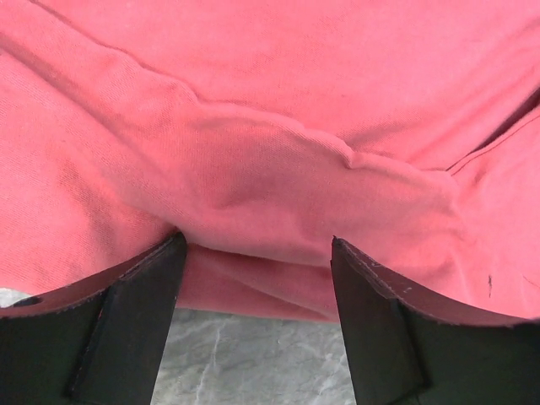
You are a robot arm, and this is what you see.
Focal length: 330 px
1. Which has more distance from the camera: pixel <48, 166> or the dusty-red t-shirt at <270, 101>?
A) pixel <48, 166>
B) the dusty-red t-shirt at <270, 101>
B
2. How much further away from here is pixel <251, 297> than pixel <45, 144>?
A) 74mm
B) 38mm
B
3. What is the distance between the camera and pixel <485, 224>?
A) 106mm
B) 206mm
B
